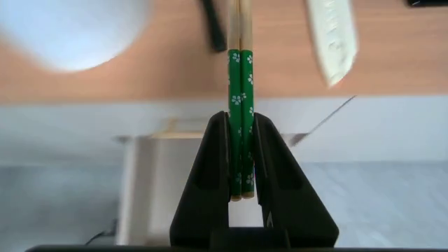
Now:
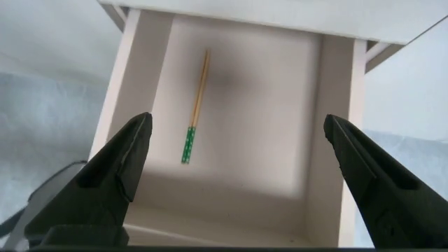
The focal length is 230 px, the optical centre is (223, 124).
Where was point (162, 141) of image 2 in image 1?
[169, 212]
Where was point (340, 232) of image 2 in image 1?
out of view
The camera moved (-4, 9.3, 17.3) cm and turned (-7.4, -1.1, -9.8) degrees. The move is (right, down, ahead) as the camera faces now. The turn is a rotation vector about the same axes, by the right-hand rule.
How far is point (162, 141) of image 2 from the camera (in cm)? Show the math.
Match in image 1: (169, 212)
Lens distortion: small
With the camera's turn undone = (169, 212) rotated by (7.4, 1.1, 9.8) degrees = (164, 170)
Disparity in y = 170 − 141 = 29 px
Pixels from centre = 170 − 124 = 46 px
Depth = (focal length × move down − pixels from centre × move ahead) / disparity = (230 × 9.3 − 46 × 17.3) / 29 = (2139 − 795.8) / 29 = 1343.2 / 29 = 46.3 cm
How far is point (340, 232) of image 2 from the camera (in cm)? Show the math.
Match in image 1: out of view, so can't triangulate
Depth ≈ 30.4 cm
